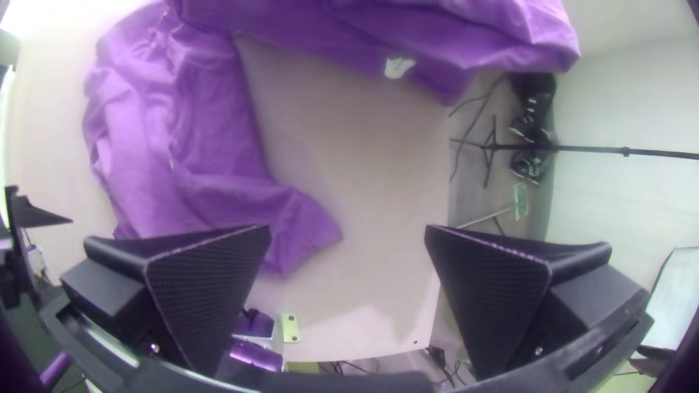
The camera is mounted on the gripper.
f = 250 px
Along the viewing direction, how far away is point (369,185)? Round it. Tell me briefly. Answer: Roughly 29 cm from the viewpoint.
how far point (369,185) from point (250,232)
Round it. Tell me briefly. Answer: Best guess: 21 cm.
Which is the far one, point (250,232) or point (529,121)? Tell me briefly. Answer: point (529,121)
